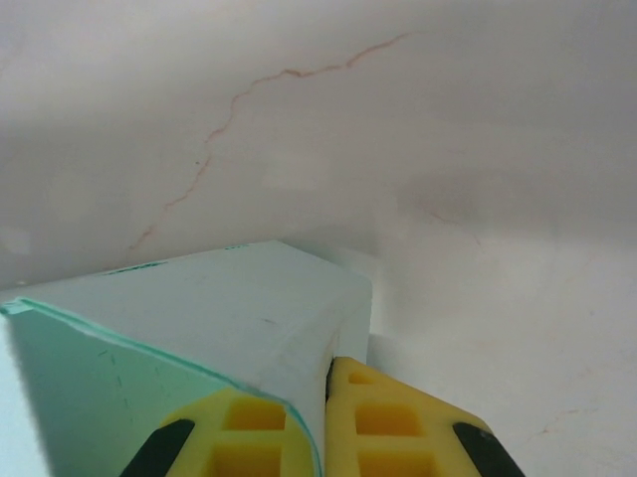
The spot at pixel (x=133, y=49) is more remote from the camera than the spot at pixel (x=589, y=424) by 3.8 centimetres.
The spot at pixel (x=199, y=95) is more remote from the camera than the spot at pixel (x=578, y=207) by 3.6 centimetres.
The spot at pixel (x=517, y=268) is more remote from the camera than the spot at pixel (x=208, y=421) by 7.5 centimetres.
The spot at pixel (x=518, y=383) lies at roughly 14.1 centimetres from the camera.
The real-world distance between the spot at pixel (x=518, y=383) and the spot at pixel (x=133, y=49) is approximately 20.9 centimetres.
